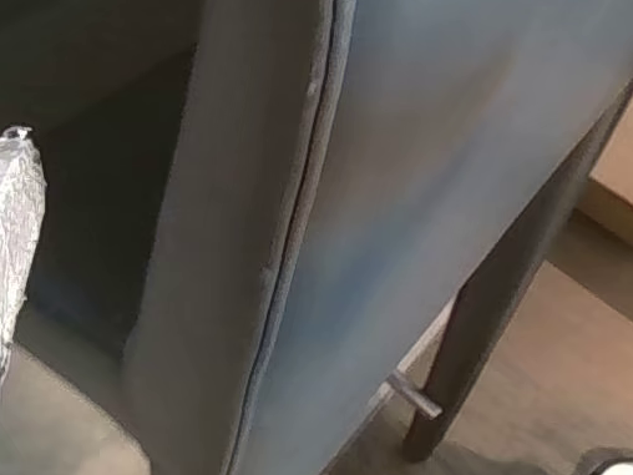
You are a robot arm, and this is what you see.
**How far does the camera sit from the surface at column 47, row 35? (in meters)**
approximately 0.318 m

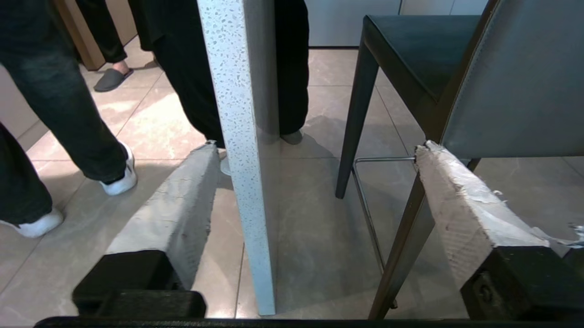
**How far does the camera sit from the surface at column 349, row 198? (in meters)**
approximately 0.985 m

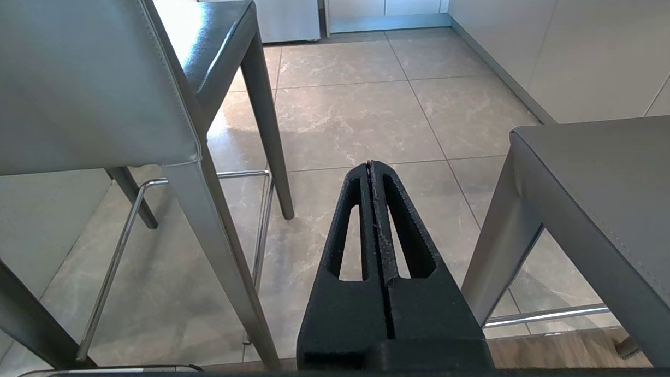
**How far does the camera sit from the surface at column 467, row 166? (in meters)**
approximately 1.117 m

